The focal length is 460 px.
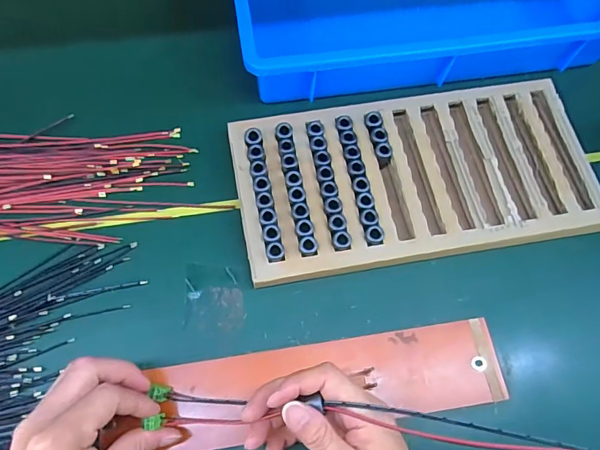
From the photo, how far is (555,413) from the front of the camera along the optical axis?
40.7 cm

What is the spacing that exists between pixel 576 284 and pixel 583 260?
2.6cm

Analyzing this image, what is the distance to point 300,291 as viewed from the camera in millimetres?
434

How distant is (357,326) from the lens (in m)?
0.43

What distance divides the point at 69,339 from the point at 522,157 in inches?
18.77

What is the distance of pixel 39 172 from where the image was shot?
1.524 feet

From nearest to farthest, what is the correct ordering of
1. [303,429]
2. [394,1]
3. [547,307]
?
[303,429] → [547,307] → [394,1]

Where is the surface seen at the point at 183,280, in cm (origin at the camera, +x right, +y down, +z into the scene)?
(-11.2, 5.4, 43.7)

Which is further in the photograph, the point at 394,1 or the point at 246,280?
the point at 394,1

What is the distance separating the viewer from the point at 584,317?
0.44 meters

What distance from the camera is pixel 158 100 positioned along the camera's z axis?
52.3 centimetres

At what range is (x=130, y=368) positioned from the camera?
35.4 centimetres

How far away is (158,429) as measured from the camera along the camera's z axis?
13.53 inches

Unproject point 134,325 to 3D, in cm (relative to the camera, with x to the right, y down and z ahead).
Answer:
(-15.3, 9.3, 41.6)

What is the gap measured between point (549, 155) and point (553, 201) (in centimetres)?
5.1

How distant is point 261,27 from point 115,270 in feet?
1.06

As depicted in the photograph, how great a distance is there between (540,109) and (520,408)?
0.31m

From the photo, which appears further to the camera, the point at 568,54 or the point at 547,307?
the point at 568,54

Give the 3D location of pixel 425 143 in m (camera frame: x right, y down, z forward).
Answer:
(0.130, -0.084, 0.476)

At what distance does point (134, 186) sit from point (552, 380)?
445mm

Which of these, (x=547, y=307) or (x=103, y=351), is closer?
(x=103, y=351)

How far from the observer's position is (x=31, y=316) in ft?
1.35

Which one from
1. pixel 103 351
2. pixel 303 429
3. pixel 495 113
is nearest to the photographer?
pixel 303 429
